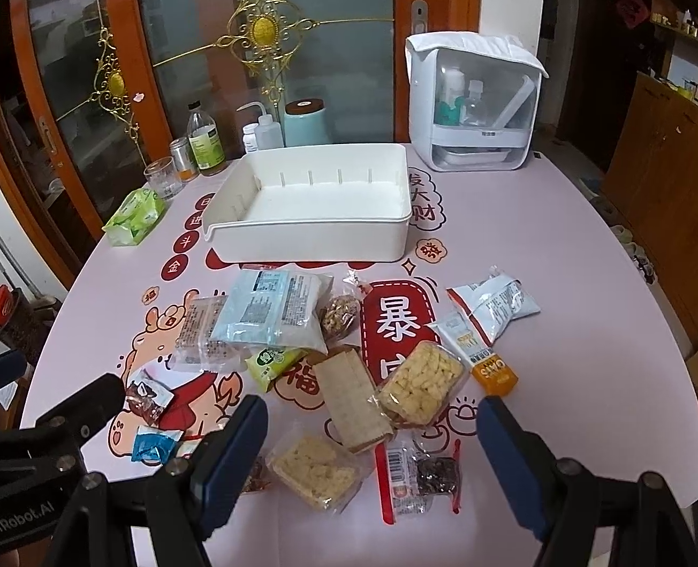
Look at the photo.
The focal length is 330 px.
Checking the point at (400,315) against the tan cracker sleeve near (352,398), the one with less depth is the tan cracker sleeve near (352,398).
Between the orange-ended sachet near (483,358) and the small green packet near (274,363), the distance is 24 cm.
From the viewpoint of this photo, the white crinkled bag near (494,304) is 37 cm away.
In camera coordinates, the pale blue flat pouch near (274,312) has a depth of 37 cm.
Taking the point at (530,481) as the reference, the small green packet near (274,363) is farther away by 30 cm.
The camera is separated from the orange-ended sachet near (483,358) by 34 cm.
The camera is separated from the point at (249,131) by 69 cm.
